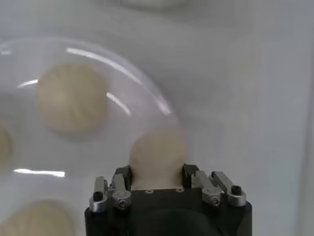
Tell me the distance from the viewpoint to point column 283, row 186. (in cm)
35.2
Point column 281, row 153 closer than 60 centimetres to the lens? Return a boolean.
True
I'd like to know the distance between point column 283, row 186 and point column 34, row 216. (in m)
0.371
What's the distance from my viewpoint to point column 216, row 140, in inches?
12.7
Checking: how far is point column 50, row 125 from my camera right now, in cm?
25.2
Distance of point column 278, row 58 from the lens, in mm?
365
